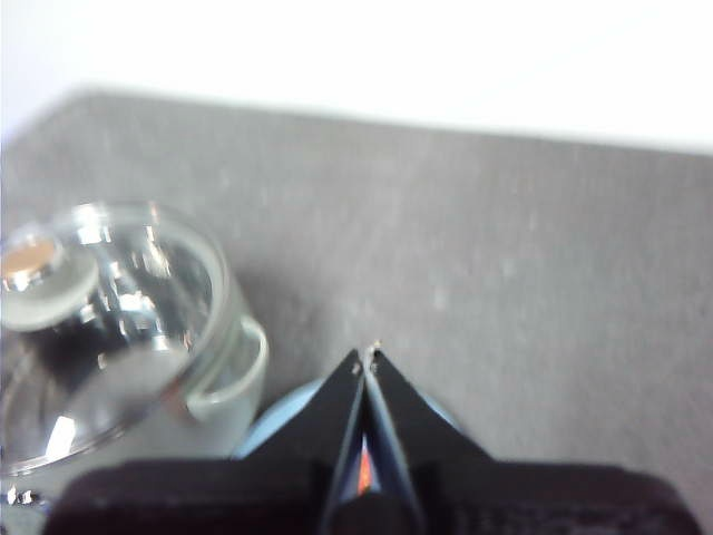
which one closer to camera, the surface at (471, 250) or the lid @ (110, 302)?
The lid @ (110, 302).
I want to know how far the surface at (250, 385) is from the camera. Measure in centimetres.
Roughly 34.1 cm from the viewpoint.
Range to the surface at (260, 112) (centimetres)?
About 84.7 cm from the camera.
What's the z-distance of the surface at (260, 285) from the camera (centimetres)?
Roughly 56.8 cm from the viewpoint.
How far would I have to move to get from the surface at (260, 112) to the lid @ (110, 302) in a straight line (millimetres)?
About 478 mm, straight-line.
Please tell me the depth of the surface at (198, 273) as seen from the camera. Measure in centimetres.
It's roughly 43.2 cm from the lens.
